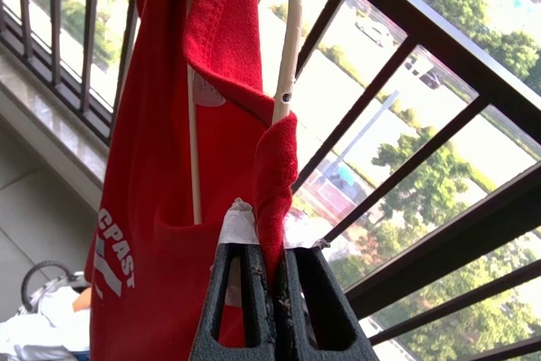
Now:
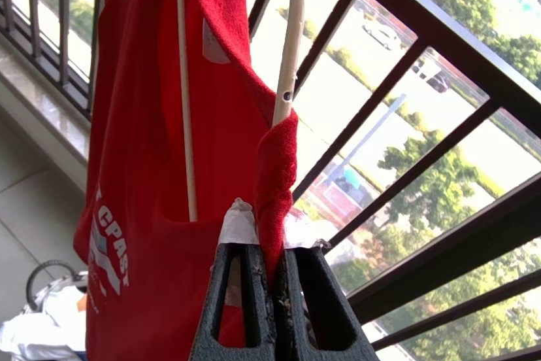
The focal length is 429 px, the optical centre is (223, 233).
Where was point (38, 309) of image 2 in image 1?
[34, 309]
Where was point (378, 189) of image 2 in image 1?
[372, 186]
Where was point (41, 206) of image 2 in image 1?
[35, 207]
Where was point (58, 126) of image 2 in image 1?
[51, 127]
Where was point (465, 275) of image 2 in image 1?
[459, 270]
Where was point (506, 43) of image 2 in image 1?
[498, 39]
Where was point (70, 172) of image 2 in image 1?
[64, 173]
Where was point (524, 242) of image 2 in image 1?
[517, 237]
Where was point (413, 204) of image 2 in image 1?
[408, 200]
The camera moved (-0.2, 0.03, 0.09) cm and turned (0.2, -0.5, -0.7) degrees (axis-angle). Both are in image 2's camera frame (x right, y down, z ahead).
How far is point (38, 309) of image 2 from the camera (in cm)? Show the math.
Same point in image 1: (34, 309)
Lens distortion: small
Corrected for the turn = (34, 309) rotated by (-0.2, 0.5, 0.7) degrees = (37, 308)
Disparity in x = 37 - 38 = -1 px, too small to triangulate
Depth: about 94.1 cm
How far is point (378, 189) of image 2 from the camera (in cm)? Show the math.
Same point in image 1: (372, 186)
Lens distortion: small
Corrected for the turn = (372, 186) rotated by (-0.2, 0.5, 0.7) degrees = (377, 189)
Disparity in x = 377 - 378 = -1 px, too small to triangulate
Depth: about 77.6 cm
